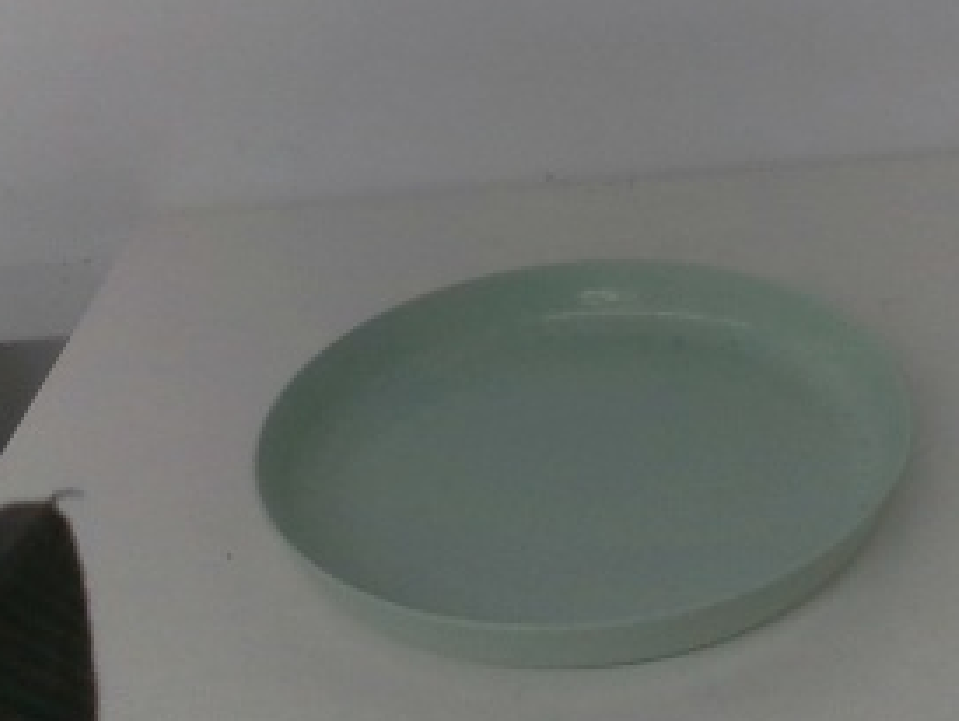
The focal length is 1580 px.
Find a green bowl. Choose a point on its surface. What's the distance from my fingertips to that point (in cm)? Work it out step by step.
Where the fingertips would meet: at (588, 584), depth ≈ 11.9 cm
Green bowl: at (579, 456), depth ≈ 45.7 cm
Ahead = object depth - fingertip depth = 45.7 - 11.9 = 33.8 cm
Right of the fingertips ≈ 0.8 cm
Down from the fingertips ≈ 4.4 cm
Distance = √(ahead² + right² + down²) = √(33.8² + 0.8² + 4.4²) = 34.1 cm
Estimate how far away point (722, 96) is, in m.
0.625
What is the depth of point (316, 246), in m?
0.613
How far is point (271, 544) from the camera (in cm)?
43.8
